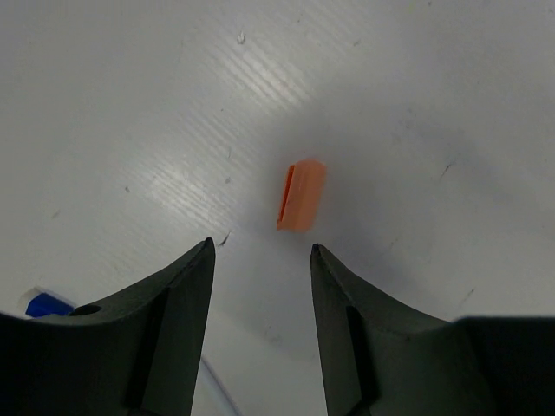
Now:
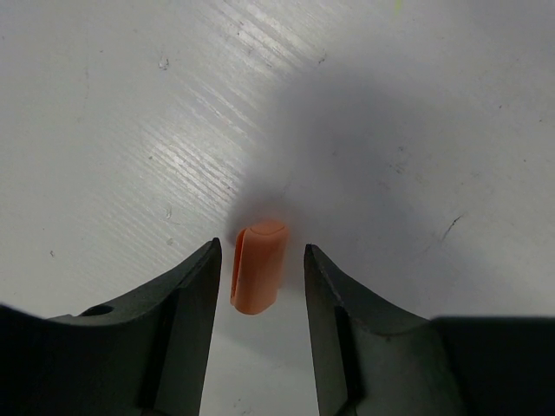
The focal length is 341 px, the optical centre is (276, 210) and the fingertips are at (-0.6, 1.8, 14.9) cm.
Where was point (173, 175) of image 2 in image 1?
[239, 122]
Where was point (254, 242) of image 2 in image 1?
[303, 170]
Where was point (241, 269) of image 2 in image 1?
[290, 196]
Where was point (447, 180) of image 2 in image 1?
[441, 136]
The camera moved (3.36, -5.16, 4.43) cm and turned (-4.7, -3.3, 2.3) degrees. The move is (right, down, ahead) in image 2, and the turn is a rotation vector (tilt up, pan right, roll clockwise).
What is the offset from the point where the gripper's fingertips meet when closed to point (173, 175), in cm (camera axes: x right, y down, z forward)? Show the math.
Same point in image 1: (239, 122)
Lens distortion: small
Without the rotation = (239, 122) rotated by (4.7, 3.3, -2.3) degrees = (254, 93)
Disparity in y = 93 - 175 = -82 px
Pixels from centre = 93 - 210 = -117 px
Depth = (focal length * move down - pixels from centre * move ahead) / disparity = (341 * (-5.16) - (-117) * 4.43) / (-82) = (-1759.56 - (-518.31)) / (-82) = -1241.25 / (-82) = 15.1 cm
Right of the camera = (x - centre x) * depth / focal length = (173 - 276) * 15.1 / 341 = -4.6 cm
Down from the camera = (y - centre y) * depth / focal length = (175 - 210) * 15.1 / 341 = -1.5 cm
From the fingertips = (right, down, depth) - fingertips = (-4.6, -1.5, 15.1) - (-0.6, 1.8, 14.9) = (-4.0, -3.3, 0.2) cm
Would closing now pinch that exact spot? no
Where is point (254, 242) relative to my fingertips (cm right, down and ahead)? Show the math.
Same point in image 1: (303, 170)
Lens distortion: small
Without the rotation = (303, 170) rotated by (4.7, 3.3, -2.3) degrees = (321, 139)
Disparity in y = 139 - 242 = -103 px
Pixels from centre = 139 - 210 = -71 px
Depth = (focal length * move down - pixels from centre * move ahead) / disparity = (341 * (-5.16) - (-71) * 4.43) / (-103) = (-1759.56 - (-314.53)) / (-103) = -1445.03 / (-103) = 14.0 cm
Right of the camera = (x - centre x) * depth / focal length = (254 - 276) * 14.0 / 341 = -0.9 cm
Down from the camera = (y - centre y) * depth / focal length = (242 - 210) * 14.0 / 341 = 1.3 cm
From the fingertips = (right, down, depth) - fingertips = (-0.9, 1.3, 14.0) - (-0.6, 1.8, 14.9) = (-0.3, -0.5, -0.9) cm
Would closing now pinch that exact spot? maybe
